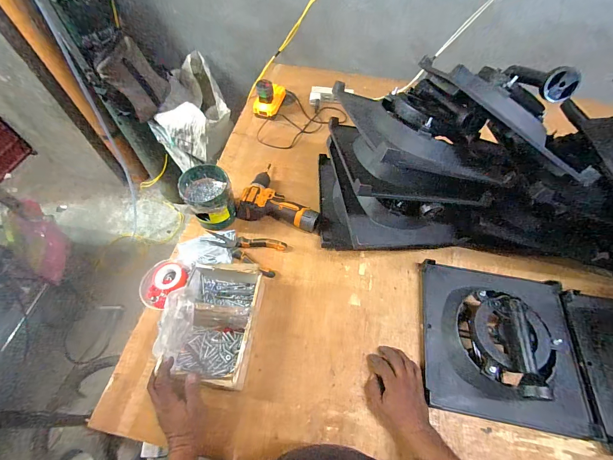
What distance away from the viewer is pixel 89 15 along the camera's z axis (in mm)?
940

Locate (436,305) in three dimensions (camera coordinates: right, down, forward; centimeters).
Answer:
(28.6, 16.6, 64.2)

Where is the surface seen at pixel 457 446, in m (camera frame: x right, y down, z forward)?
(0.269, 0.385, 0.520)

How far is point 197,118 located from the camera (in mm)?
1046

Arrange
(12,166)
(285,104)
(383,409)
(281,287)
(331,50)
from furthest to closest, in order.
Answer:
1. (12,166)
2. (331,50)
3. (285,104)
4. (281,287)
5. (383,409)

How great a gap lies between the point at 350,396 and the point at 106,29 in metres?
1.326

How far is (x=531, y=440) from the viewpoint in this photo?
526 millimetres

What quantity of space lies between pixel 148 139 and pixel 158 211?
0.532m

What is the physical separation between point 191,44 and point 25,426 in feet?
5.447

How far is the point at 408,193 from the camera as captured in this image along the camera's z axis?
61.3 centimetres

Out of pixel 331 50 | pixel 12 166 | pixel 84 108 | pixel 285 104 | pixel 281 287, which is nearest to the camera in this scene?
pixel 281 287

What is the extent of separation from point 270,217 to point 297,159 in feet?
0.743

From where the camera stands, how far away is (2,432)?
1129mm

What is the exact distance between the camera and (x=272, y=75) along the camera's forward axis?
44.32 inches

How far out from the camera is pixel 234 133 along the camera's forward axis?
0.936 metres

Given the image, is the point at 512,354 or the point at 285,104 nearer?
the point at 512,354

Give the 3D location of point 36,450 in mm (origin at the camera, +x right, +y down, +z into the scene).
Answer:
(-1057, 863, 1142)

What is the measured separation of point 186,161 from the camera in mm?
1253

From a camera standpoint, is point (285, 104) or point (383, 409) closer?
point (383, 409)

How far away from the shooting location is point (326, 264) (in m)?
0.708

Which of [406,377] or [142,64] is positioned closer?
[406,377]

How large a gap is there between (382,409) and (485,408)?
196mm

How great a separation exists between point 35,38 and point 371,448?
1.781 metres
